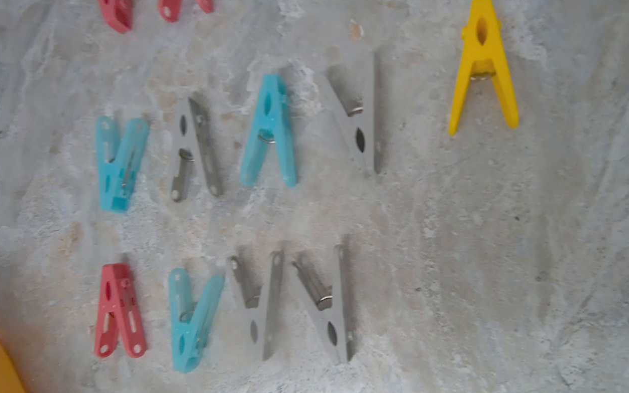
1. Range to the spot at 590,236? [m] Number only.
0.133
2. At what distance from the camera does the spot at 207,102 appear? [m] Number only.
0.224
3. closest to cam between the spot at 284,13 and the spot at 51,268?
spot at 284,13
